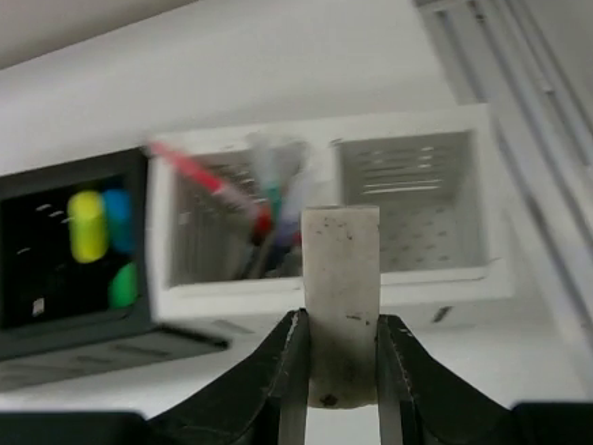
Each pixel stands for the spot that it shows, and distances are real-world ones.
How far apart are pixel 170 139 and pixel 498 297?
19.6cm

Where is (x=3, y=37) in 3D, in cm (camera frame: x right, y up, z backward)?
(-25.0, 15.8, -48.6)

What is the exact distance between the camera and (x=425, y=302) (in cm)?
26.0

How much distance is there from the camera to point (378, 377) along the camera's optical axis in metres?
0.13

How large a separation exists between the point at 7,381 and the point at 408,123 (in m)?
0.31

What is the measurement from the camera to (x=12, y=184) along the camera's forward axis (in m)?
0.32

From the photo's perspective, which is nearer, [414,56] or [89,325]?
[89,325]

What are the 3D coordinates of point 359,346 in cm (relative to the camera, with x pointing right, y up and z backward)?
(1.6, -3.2, -13.7)

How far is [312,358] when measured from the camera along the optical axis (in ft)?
0.45

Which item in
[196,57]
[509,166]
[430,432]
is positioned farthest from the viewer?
[196,57]

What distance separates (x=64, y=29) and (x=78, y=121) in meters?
0.09

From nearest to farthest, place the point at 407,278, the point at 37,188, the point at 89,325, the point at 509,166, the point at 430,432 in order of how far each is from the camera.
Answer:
the point at 430,432 → the point at 407,278 → the point at 89,325 → the point at 37,188 → the point at 509,166

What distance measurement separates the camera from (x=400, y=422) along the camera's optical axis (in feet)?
0.29

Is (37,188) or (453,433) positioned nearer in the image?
(453,433)

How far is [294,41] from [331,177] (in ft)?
0.74

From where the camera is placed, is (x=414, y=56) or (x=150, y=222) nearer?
(x=150, y=222)

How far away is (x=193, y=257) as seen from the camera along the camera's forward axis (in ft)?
1.05

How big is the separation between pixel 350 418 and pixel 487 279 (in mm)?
165

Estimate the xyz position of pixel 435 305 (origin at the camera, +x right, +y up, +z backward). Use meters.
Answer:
(0.072, -0.043, -0.270)

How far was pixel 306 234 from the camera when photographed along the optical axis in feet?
0.46

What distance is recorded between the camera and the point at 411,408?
0.258 feet

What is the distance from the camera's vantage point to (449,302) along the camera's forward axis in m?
0.26
